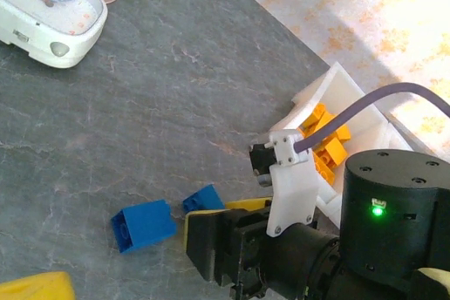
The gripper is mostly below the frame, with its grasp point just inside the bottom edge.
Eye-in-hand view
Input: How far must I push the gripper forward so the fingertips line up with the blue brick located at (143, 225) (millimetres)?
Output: approx. 157 millimetres
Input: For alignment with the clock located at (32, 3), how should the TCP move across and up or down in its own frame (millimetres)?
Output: left by 178 millimetres, up by 67 millimetres
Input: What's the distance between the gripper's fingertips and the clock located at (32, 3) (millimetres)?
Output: approx. 313 millimetres
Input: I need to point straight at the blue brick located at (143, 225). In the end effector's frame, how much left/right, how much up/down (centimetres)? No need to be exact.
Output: left by 8 centimetres, down by 10 centimetres
